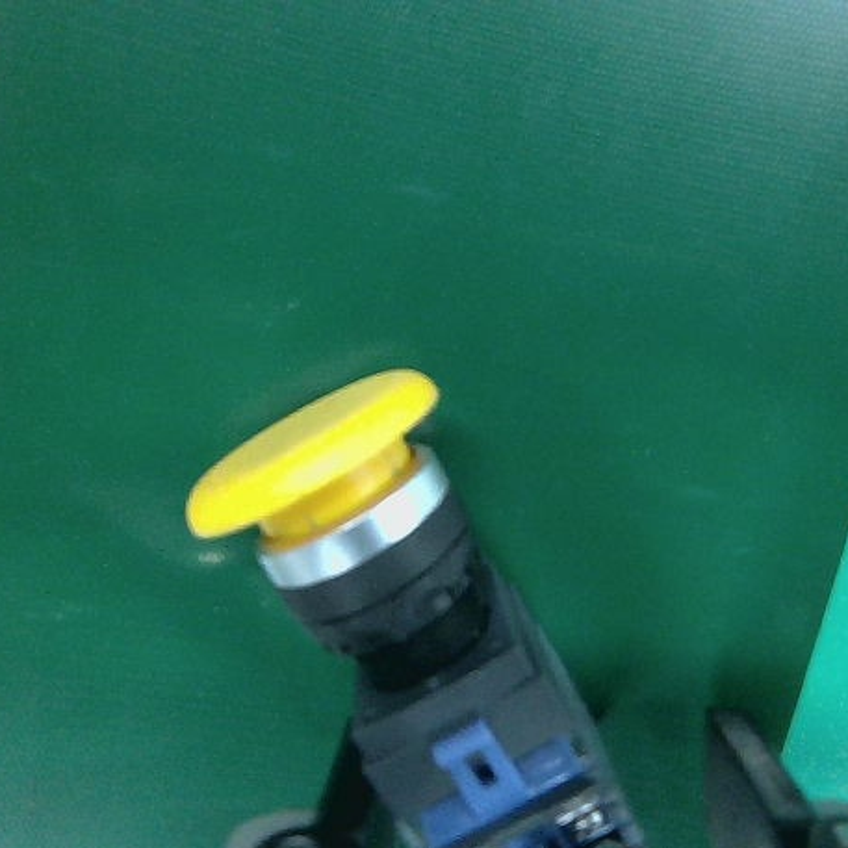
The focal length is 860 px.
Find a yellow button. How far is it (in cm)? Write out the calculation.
Location: (334, 455)
Edge pixels: (199, 535), (436, 401)
Apparent size = √((436 - 199)² + (535 - 401)²) = 272 px
Real size ≈ 4.1 cm
Depth = focal length · real size / apparent size = 860 · 4.1 / 272 = 13.0 cm
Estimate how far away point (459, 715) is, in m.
0.121
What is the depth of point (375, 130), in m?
0.131
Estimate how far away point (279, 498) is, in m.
0.121
